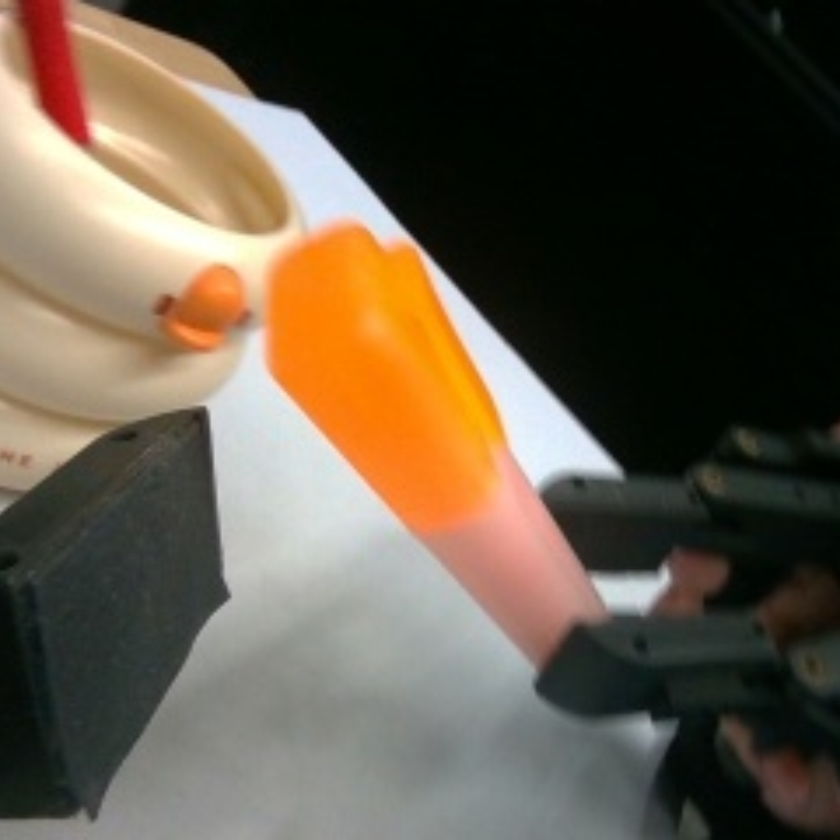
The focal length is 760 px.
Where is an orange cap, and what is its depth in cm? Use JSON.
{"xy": [372, 358], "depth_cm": 8.9}
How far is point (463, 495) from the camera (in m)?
0.106
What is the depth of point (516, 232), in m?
1.210
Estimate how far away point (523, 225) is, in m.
1.204
